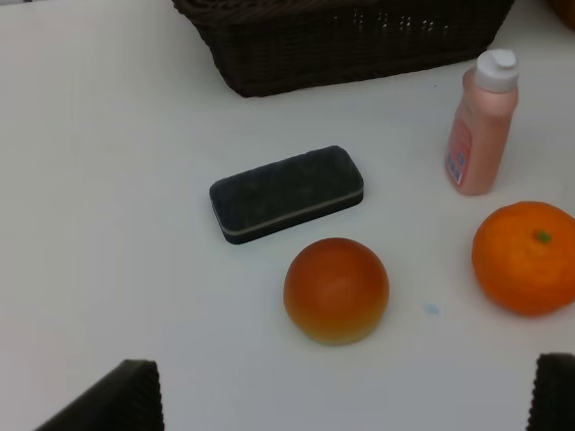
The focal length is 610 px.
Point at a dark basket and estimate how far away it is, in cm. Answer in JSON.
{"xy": [345, 40], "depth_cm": 47.2}
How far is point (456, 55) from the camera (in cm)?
52.3
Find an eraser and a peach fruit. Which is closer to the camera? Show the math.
Eraser: at (286, 193), depth ~ 41.9 cm
Peach fruit: at (335, 288), depth ~ 33.8 cm
Compare the depths: 33.8 < 41.9
Answer: peach fruit
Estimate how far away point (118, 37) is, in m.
0.559
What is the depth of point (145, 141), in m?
0.474
